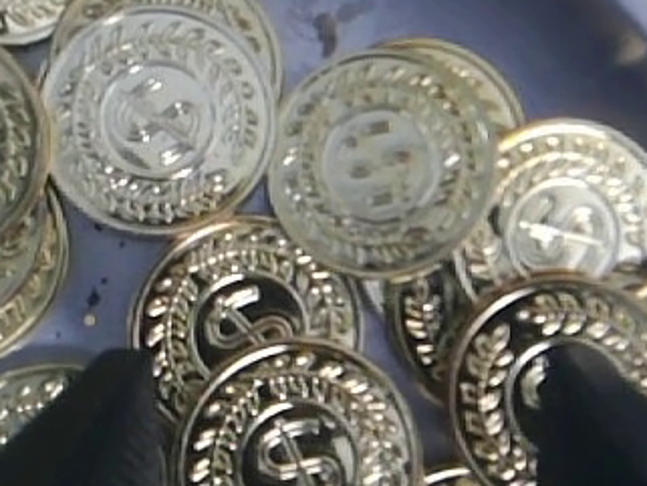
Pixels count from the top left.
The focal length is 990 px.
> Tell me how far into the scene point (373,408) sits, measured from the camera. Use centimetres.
14.4
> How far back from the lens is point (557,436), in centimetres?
11.0
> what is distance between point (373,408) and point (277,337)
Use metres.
0.017
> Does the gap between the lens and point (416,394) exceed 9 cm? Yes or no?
Yes
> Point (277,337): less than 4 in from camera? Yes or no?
No
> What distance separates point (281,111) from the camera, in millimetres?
146
